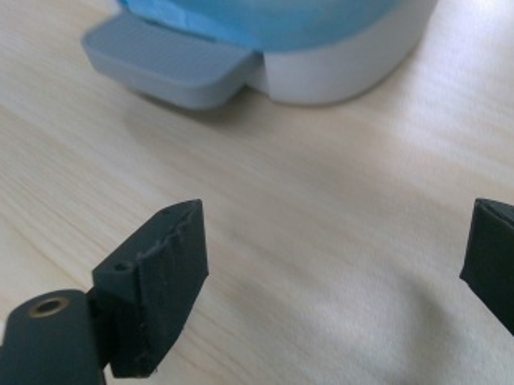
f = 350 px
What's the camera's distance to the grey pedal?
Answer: 12.9 cm
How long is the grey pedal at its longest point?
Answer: 6.8 cm
